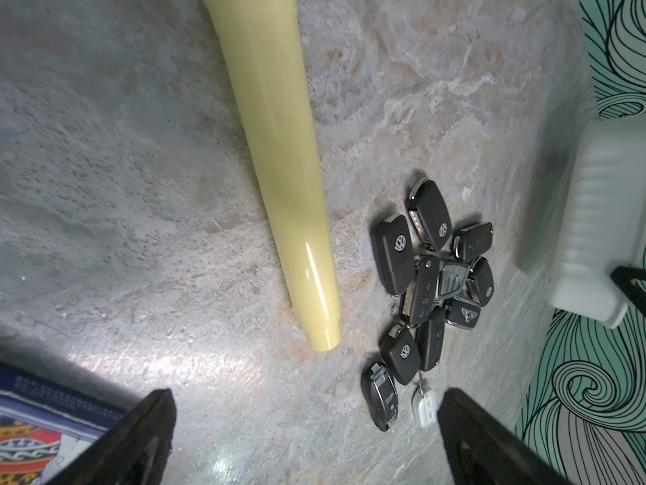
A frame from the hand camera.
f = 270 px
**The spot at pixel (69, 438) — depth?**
Approx. 4.0in.

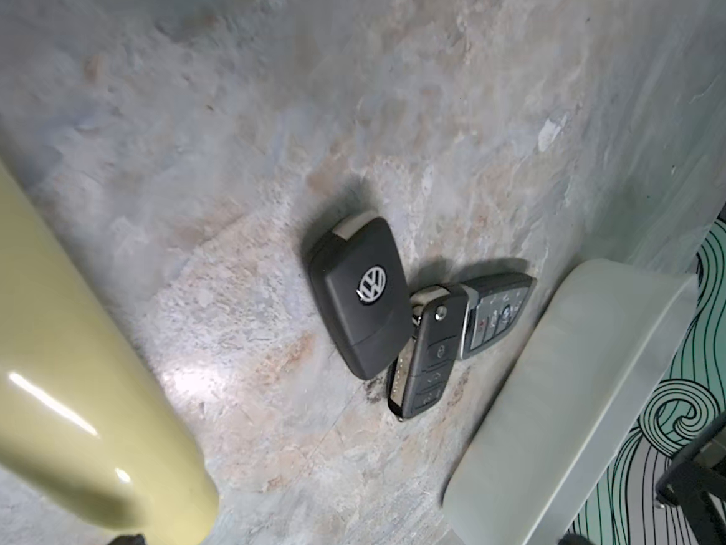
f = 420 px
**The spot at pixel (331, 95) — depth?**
Approx. 5.0in.

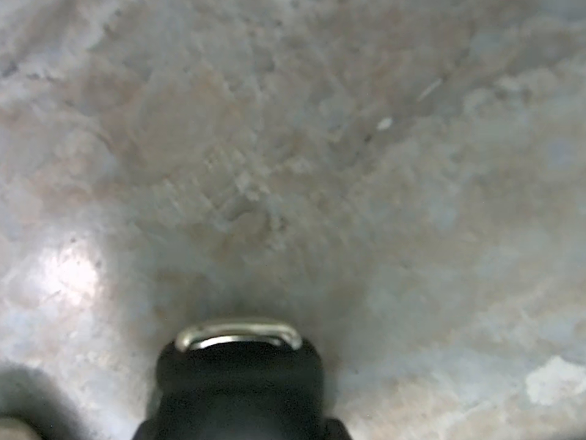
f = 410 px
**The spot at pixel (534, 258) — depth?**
Approx. 3.7in.

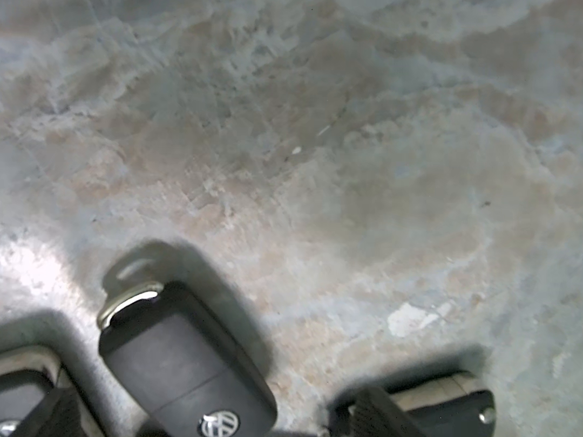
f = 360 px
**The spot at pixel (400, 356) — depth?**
Approx. 6.2in.

